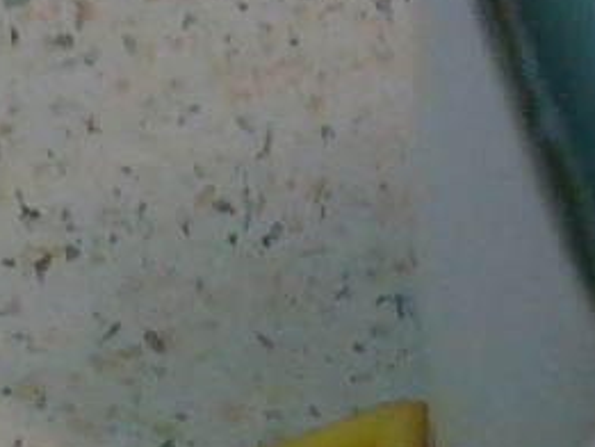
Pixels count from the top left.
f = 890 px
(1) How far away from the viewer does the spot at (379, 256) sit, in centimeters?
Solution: 13.8 centimeters
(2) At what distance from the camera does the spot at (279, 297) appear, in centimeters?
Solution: 13.6 centimeters
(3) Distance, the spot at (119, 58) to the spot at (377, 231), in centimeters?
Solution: 4.6 centimeters
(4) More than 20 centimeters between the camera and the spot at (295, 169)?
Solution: nope
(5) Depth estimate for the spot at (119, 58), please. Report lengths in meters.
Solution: 0.135 meters
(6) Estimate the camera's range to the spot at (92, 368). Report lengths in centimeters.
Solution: 13.3 centimeters
